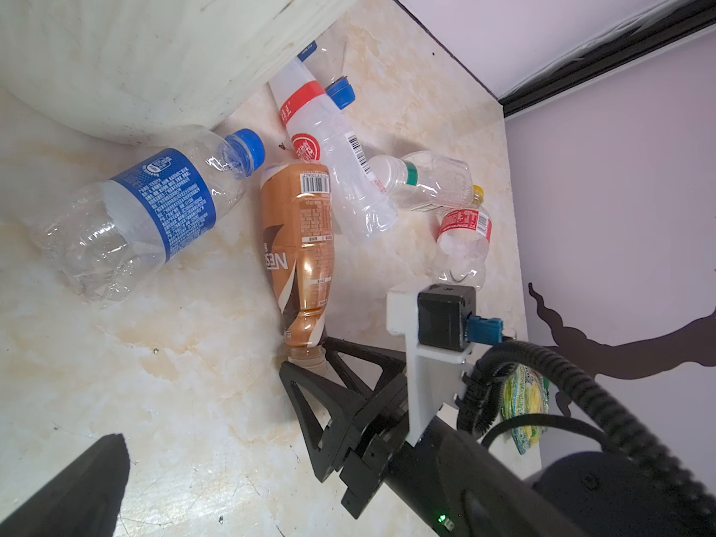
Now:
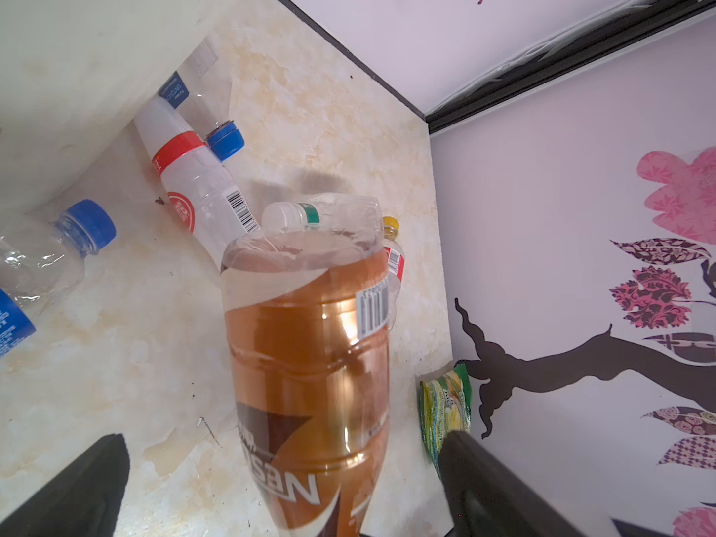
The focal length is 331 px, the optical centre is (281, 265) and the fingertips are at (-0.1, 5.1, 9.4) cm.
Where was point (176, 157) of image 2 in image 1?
[304, 102]
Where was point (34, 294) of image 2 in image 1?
[219, 190]
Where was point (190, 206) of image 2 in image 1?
[316, 145]
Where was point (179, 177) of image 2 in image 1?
[306, 120]
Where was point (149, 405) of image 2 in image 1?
[274, 320]
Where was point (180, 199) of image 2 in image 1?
[308, 140]
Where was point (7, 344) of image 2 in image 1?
[199, 229]
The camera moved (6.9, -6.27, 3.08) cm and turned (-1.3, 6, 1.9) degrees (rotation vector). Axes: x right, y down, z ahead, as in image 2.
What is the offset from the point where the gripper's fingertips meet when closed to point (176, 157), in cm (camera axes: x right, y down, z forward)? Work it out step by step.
Same point in image 1: (304, 102)
Lens distortion: small
Without the rotation = (304, 102) rotated by (1.3, -6, -1.9) degrees = (264, 93)
Shift in x = 264 - 176 = 88 px
Pixels from centre = 264 - 281 = -17 px
Depth = (focal length * move right - pixels from centre * move ahead) / shift = (331 * 6.9 - (-17) * 3.08) / 88 = (2283.9 - (-52.36)) / 88 = 2336.26 / 88 = 26.5 cm
Right of the camera ≈ -8.5 cm
Down from the camera ≈ -8.1 cm
From the fingertips = (right, down, depth) - fingertips = (-8.5, -8.1, 26.5) - (-0.1, 5.1, 9.4) = (-8.4, -13.2, 17.1) cm
Between the fingers? no
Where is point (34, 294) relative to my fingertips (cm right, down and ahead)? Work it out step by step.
Same point in image 1: (219, 190)
Lens distortion: small
Without the rotation = (219, 190) rotated by (1.3, -6, -1.9) degrees = (179, 183)
Shift in x = 179 - 34 = 145 px
Pixels from centre = 179 - 281 = -102 px
Depth = (focal length * move right - pixels from centre * move ahead) / shift = (331 * 6.9 - (-102) * 3.08) / 145 = (2283.9 - (-314.16)) / 145 = 2598.06 / 145 = 17.9 cm
Right of the camera = (x - centre x) * depth / focal length = (34 - 281) * 17.9 / 331 = -13.4 cm
Down from the camera = (y - centre y) * depth / focal length = (294 - 265) * 17.9 / 331 = 1.6 cm
From the fingertips = (right, down, depth) - fingertips = (-13.4, 1.6, 17.9) - (-0.1, 5.1, 9.4) = (-13.3, -3.5, 8.5) cm
Between the fingers? no
